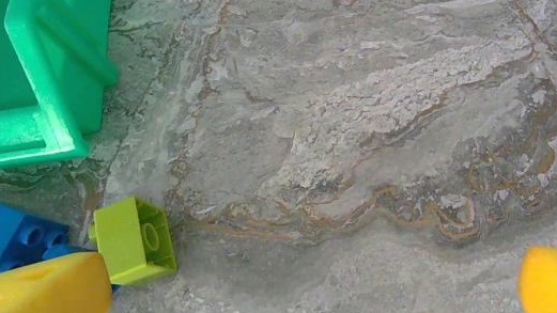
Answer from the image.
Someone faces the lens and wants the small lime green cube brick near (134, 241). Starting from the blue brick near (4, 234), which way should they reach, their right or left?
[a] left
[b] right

a

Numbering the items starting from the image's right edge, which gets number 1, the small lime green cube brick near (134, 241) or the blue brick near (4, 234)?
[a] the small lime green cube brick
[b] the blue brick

a

